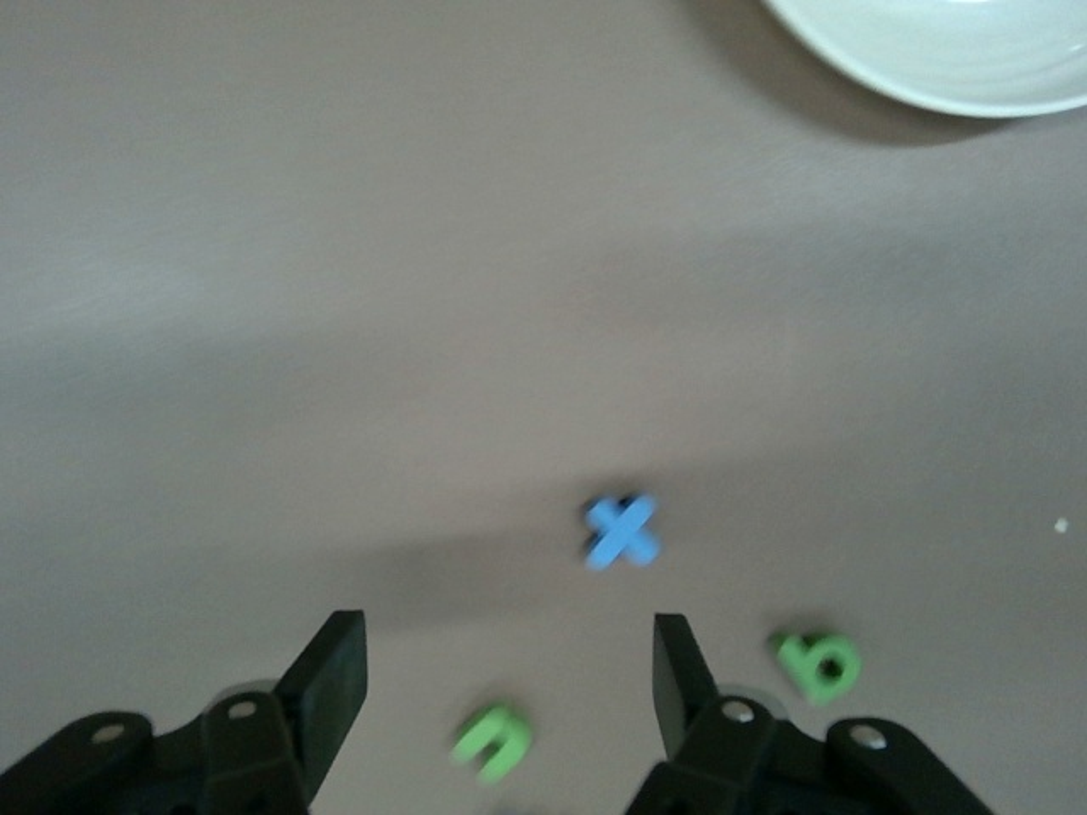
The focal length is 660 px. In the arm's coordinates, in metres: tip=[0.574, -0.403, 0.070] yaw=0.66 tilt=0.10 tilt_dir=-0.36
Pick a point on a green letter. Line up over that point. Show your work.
Green letter: pixel (493, 737)
Going straight down, the gripper lands at: (509, 548)
Error right in the image: about -0.008 m
Error up in the image: about -0.076 m
Image right, in the arm's axes = (cos(yaw), sin(yaw)) = (cos(0.66), sin(0.66)) = (0.790, 0.613)
Image up, in the arm's axes = (-sin(yaw), cos(yaw)) = (-0.613, 0.790)
Move = error right * image right + error up * image up = -0.008 * (0.790, 0.613) + (-0.076) * (-0.613, 0.790) = (0.040, -0.065) m
New position = tip + move = (0.574, -0.403) + (0.040, -0.065) = (0.614, -0.468) m
Distance to move = sqrt(0.040^2 + (-0.065)^2) = 0.076 m
Lined up before the move (within 0.02 m)? 0.076 >= 0.02, so no
